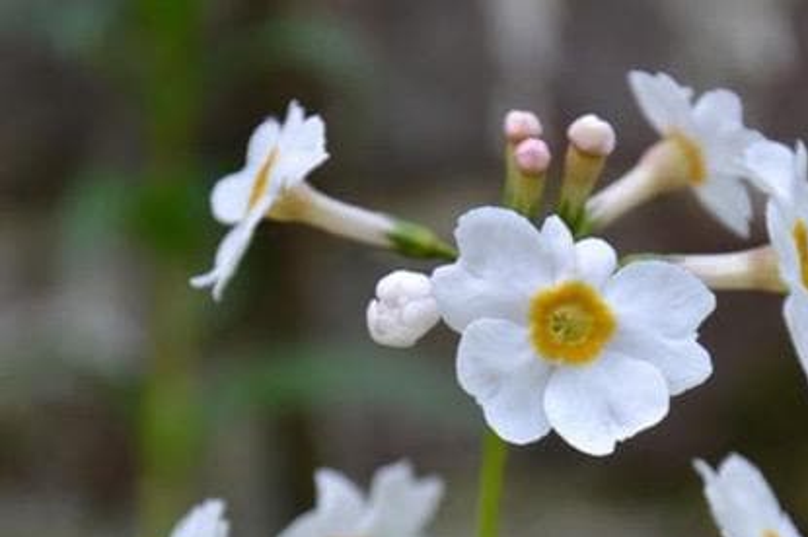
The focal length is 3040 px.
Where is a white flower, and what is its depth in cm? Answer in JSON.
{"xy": [567, 331], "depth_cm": 24.3}
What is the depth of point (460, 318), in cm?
24.0
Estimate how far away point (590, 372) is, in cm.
24.1
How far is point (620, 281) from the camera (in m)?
0.242
